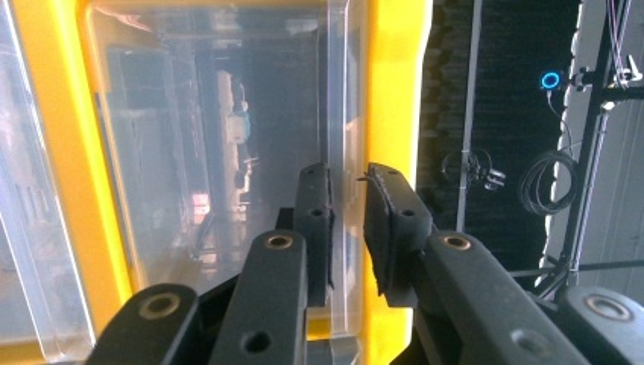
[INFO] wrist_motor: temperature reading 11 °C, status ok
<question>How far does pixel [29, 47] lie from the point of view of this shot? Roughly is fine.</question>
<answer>78 millimetres</answer>
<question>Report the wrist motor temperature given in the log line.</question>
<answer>The wrist motor temperature is 11 °C.</answer>
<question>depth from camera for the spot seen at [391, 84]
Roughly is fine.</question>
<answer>84 millimetres</answer>
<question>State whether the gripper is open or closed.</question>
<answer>Slightly open</answer>
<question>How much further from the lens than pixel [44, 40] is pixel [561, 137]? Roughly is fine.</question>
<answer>2091 millimetres</answer>
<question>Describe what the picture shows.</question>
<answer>Black gripper fingers are in front of a clear plastic container with a yellow frame, with a dark backdrop, metal poles and a coiled cable to the right.</answer>
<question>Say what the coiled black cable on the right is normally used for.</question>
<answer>Carrying power or data</answer>
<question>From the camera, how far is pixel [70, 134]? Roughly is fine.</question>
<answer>84 millimetres</answer>
